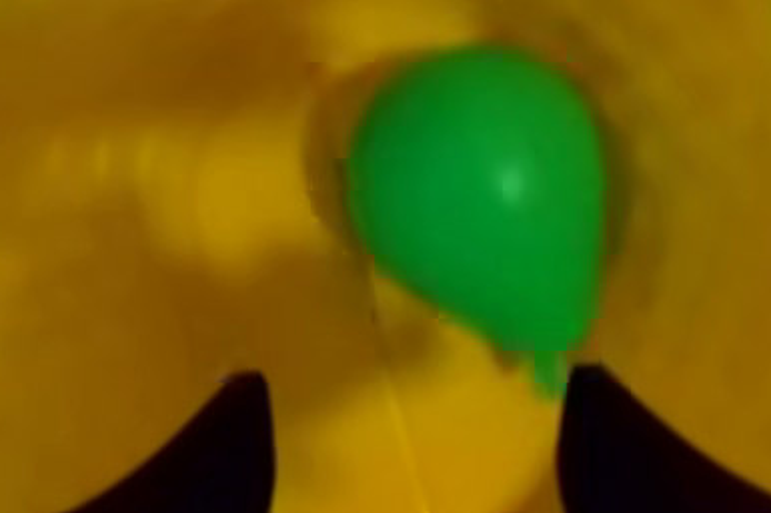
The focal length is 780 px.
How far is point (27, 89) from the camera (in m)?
0.16
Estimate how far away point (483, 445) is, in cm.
23.3
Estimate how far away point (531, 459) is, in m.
0.23
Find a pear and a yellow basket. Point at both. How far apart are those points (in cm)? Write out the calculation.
Pear: pixel (479, 191), depth ≈ 18.3 cm
Yellow basket: pixel (35, 271), depth ≈ 17.6 cm
Difference in the image plane ≈ 11.1 cm
Depth difference = 18.3 − 17.6 = 0.7 cm
Distance = √(difference in the image plane² + depth difference²) = √(11.1² + 0.7²) = 11.1 cm
